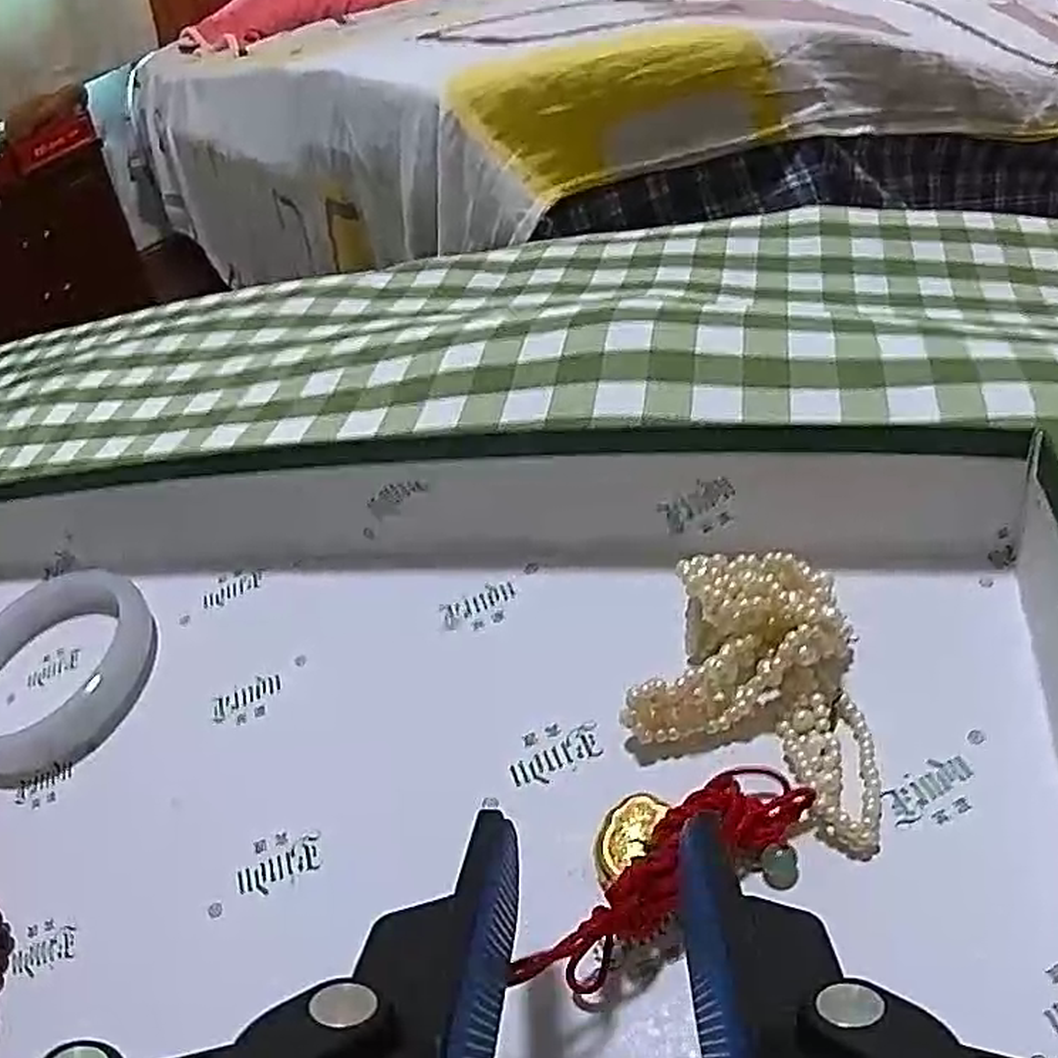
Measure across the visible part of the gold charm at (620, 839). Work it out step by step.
Real size ≈ 1.8 cm
Edges: (597, 880), (647, 793)
Size in pixels = √((647 − 597)² + (880 − 793)²) = 100 px
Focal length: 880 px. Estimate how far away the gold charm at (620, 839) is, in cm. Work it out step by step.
Distance from the camera = focal length × real size / size in pixels = 880 × 1.8 / 100 = 15.8 cm
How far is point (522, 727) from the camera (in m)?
0.18
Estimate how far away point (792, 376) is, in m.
0.26
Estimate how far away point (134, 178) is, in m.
1.84
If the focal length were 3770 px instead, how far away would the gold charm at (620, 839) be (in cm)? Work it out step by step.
Distance from the camera = focal length × real size / size in pixels = 3770 × 1.8 / 100 = 67.9 cm
